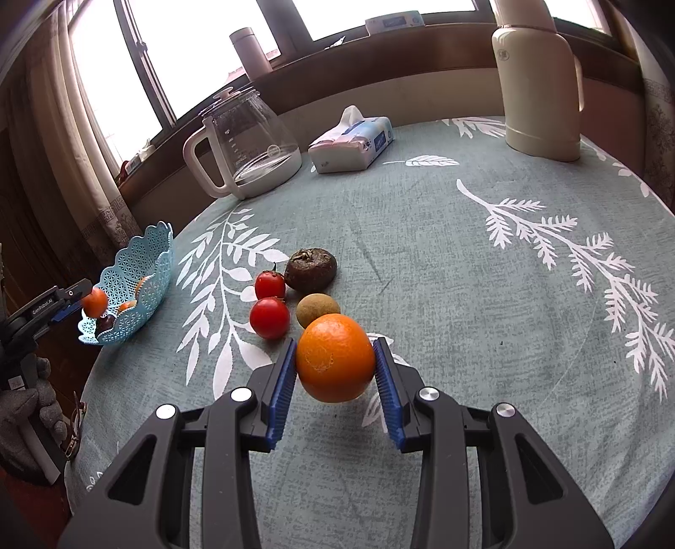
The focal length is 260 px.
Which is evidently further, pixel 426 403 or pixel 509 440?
pixel 426 403

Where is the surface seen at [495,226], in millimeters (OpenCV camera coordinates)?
(131, -43, 181)

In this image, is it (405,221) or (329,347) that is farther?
(405,221)

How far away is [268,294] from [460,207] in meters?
0.184

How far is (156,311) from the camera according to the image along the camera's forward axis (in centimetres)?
27.9

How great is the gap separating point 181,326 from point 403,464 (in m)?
0.246

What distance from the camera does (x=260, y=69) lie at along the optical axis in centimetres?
46.7

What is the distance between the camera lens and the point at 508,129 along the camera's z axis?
10.58 inches

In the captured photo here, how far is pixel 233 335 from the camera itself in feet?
0.665

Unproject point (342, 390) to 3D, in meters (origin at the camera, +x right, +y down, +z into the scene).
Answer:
(0.003, 0.047, 0.103)

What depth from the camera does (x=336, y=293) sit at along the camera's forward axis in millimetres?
197

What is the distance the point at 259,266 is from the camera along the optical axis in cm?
26.1

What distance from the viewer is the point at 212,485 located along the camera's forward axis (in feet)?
0.132

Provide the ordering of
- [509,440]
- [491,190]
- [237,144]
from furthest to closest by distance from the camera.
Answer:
[237,144]
[491,190]
[509,440]

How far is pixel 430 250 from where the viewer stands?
0.630 feet

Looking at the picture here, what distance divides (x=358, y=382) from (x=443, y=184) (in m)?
0.227

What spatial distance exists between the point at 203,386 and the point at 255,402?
0.433 feet

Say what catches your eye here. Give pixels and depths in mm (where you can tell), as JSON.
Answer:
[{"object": "glass kettle", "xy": [249, 148]}, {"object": "round table", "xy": [421, 237], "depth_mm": 207}]
